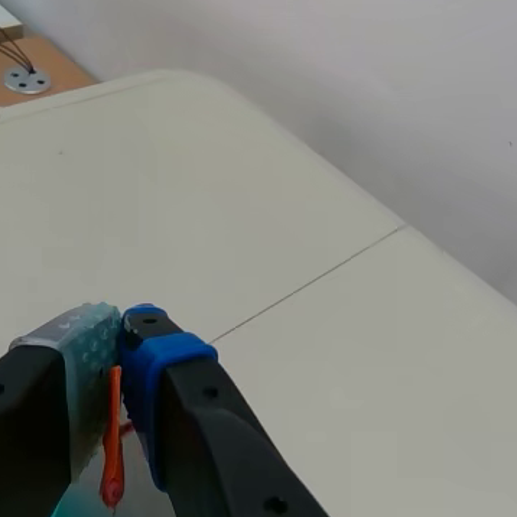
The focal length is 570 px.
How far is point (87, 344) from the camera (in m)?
0.113
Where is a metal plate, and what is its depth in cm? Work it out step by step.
Location: (19, 81)
Edge pixels: (3, 77), (51, 85)
Size in pixels = √((51 - 3)² + (85 - 77)²) = 49 px
True size ≈ 7.5 cm
Distance = focal length · true size / size in pixels = 570 · 7.5 / 49 = 87.2 cm
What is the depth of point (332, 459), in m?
0.313
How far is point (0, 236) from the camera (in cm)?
37.5
